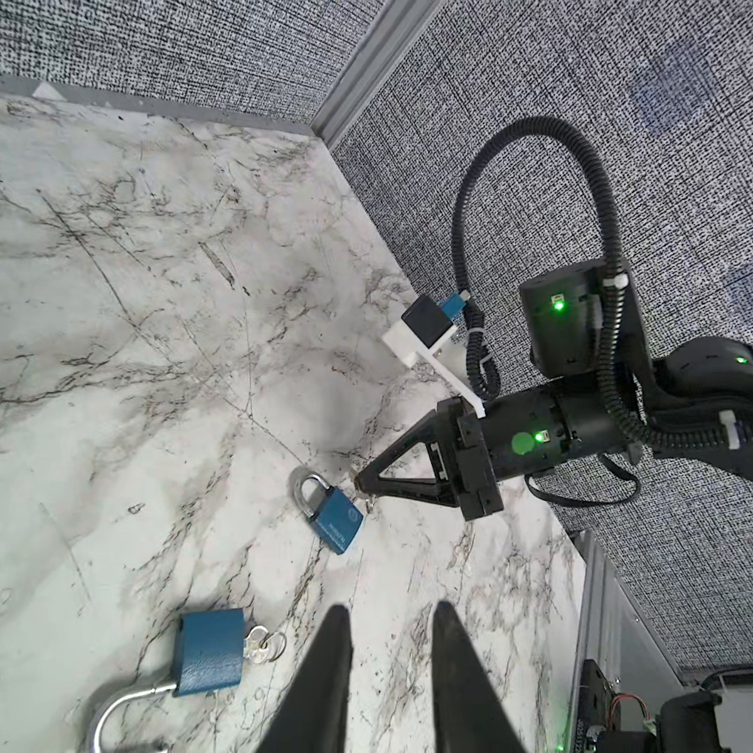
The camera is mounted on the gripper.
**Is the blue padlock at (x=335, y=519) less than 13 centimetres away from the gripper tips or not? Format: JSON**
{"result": false}

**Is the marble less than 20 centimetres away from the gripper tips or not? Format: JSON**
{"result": false}

